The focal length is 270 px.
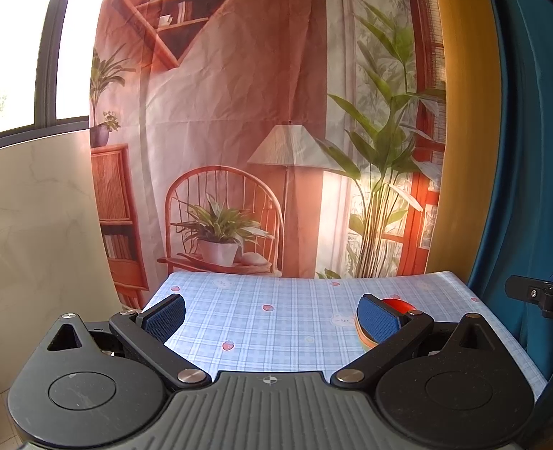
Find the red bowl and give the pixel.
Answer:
(402, 306)

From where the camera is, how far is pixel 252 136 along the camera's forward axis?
0.766 meters

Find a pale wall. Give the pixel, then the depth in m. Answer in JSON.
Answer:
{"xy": [42, 223], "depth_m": 0.794}

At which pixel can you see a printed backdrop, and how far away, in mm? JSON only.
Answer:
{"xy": [261, 133], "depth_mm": 760}

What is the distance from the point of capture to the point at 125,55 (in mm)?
707

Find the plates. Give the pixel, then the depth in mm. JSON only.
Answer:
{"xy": [364, 344], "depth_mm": 484}

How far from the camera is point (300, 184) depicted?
2.626 ft

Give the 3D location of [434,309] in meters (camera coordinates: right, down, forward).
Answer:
(0.430, 0.227, 0.617)

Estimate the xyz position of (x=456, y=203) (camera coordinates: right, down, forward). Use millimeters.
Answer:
(657, -83, 824)

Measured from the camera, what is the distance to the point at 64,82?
2.784ft

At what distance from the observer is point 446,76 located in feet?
2.038

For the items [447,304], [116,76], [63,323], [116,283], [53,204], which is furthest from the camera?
[116,283]

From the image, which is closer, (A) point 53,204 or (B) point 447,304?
(B) point 447,304

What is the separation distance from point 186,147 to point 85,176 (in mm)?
541

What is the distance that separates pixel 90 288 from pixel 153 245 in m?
0.477

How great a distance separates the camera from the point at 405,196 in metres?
0.770

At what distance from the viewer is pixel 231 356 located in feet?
1.620

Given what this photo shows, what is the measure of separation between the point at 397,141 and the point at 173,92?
707mm

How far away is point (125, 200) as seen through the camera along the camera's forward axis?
2.931 ft

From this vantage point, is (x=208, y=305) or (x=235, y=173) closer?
(x=208, y=305)

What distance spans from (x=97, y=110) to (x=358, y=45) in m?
0.925
